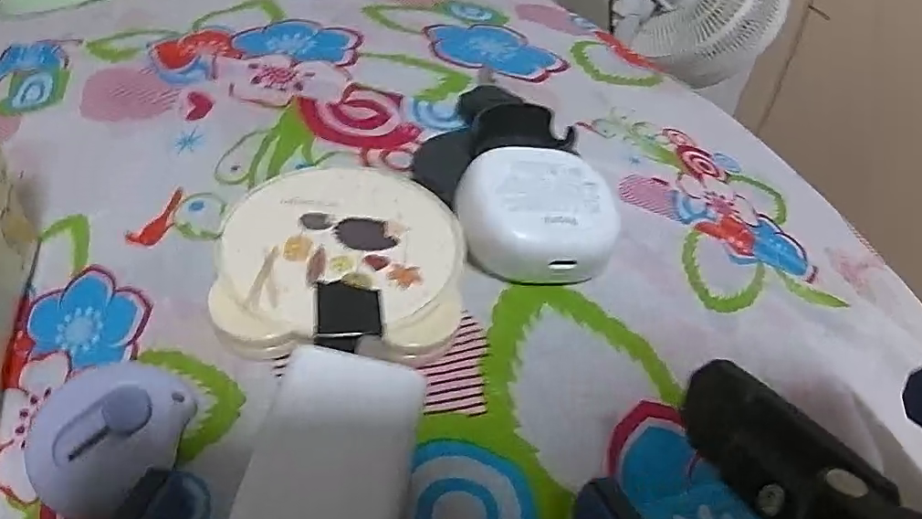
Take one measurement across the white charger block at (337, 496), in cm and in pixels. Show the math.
Physical size ~ 2.5 cm
Edges: (246, 473), (399, 513)
Apparent size = sqrt((399 - 246)**2 + (513 - 473)**2) = 158 px
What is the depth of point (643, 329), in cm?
15.8
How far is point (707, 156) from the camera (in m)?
0.234
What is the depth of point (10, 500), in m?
0.111
